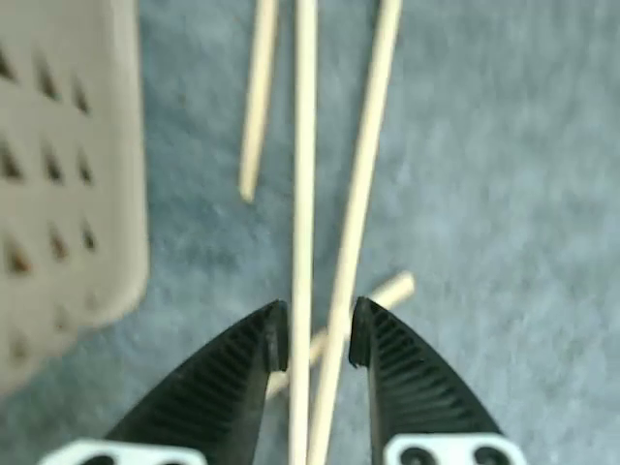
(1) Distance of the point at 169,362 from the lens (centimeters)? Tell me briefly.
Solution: Roughly 14.3 centimeters from the viewpoint.
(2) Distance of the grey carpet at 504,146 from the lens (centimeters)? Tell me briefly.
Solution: Roughly 14.4 centimeters from the viewpoint.
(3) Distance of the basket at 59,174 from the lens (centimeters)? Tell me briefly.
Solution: Roughly 10.2 centimeters from the viewpoint.
